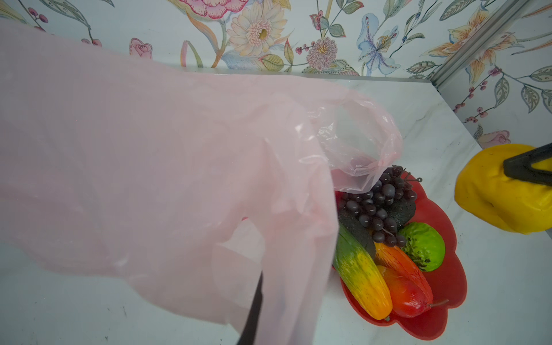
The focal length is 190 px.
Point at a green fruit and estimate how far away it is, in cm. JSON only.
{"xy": [424, 248], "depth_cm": 28.5}
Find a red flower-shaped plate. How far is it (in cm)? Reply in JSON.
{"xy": [447, 282], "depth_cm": 29.5}
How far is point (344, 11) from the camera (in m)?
0.466
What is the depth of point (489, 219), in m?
0.180
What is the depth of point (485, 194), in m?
0.172
